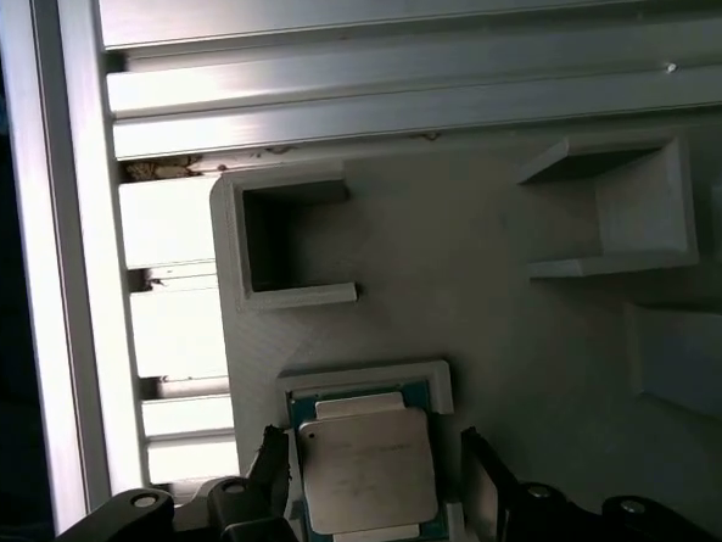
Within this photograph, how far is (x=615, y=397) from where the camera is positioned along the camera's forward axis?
0.17 metres

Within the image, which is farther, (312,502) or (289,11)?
(289,11)

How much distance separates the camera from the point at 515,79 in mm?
178

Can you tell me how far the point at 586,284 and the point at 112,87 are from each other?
18.3 cm

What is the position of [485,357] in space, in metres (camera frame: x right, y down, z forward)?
(0.043, 0.030, 0.169)

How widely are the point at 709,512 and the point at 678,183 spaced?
12.3cm

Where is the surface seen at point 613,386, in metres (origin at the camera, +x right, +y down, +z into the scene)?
(0.089, 0.041, 0.170)

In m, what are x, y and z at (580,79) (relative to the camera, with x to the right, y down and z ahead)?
(0.079, -0.069, 0.178)

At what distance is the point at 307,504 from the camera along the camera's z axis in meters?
0.15

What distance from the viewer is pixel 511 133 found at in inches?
7.02

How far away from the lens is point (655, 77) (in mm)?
178

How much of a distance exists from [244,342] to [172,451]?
0.05m

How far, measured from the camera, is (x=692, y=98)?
0.586 ft

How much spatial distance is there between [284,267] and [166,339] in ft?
0.17

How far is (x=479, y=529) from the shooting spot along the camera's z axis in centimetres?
12.1

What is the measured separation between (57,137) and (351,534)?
0.17m

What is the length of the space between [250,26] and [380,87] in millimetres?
52

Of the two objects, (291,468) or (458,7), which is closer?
(291,468)

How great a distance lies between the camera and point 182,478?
0.569 ft

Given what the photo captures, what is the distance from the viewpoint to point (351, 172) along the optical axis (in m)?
0.17
